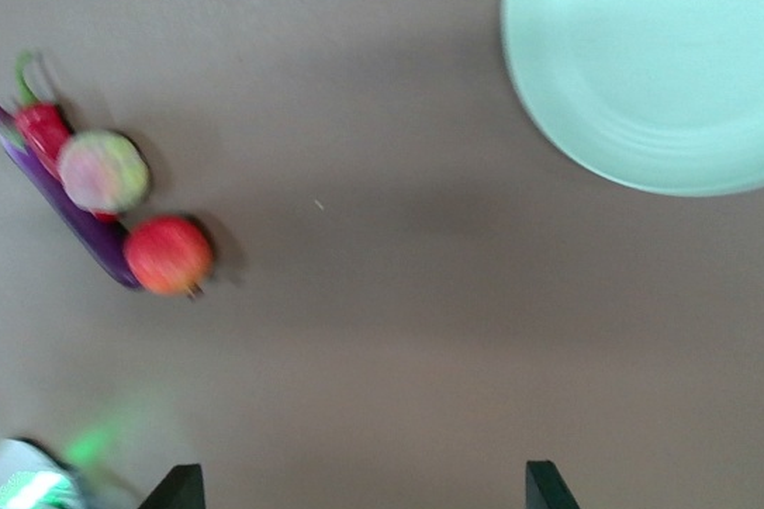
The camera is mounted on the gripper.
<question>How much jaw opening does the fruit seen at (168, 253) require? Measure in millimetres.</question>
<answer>around 80 mm</answer>
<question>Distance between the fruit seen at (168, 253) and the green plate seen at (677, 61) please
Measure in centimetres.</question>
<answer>around 45.1 cm</answer>
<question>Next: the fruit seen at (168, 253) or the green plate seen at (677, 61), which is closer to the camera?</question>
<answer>the green plate</answer>
